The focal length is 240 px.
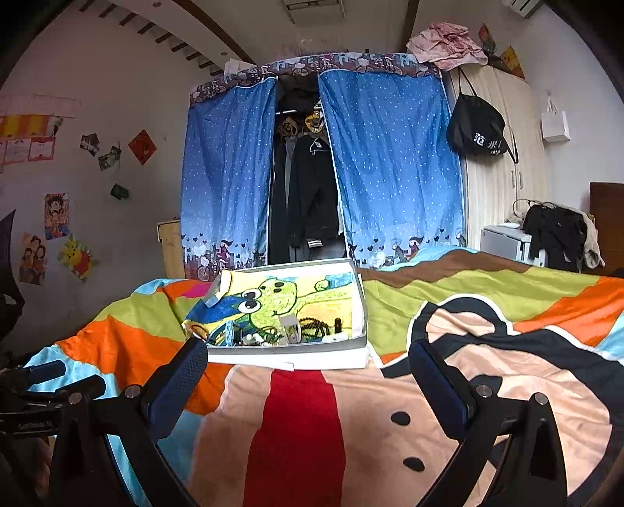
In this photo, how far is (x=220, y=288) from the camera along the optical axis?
1.922 ft

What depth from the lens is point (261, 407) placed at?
324 millimetres

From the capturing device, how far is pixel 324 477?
0.191m

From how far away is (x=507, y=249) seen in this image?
0.770m

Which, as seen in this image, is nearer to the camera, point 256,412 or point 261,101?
point 256,412

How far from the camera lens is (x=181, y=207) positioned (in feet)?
4.268

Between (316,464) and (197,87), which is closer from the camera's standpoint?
(316,464)

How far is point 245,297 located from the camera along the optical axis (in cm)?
55.8

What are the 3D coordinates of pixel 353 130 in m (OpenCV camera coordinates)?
(0.227, -0.710, 1.038)

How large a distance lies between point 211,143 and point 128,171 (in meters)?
1.388

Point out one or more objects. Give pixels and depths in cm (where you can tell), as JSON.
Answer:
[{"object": "black bag", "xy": [476, 129], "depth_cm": 77.2}, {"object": "small grey box", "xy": [289, 330], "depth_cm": 38.1}, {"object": "black bead strand", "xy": [314, 328]}, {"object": "shallow white tray", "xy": [361, 308], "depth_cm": 44.8}]

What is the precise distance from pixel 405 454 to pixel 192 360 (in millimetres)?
264

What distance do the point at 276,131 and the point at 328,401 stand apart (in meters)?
1.285

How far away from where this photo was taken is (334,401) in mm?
325

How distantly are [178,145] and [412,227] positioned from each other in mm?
2829

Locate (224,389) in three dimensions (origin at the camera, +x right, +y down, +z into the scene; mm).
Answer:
(-143, 202, 357)

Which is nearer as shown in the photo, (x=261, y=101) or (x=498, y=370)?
(x=498, y=370)

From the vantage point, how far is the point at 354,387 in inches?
13.60
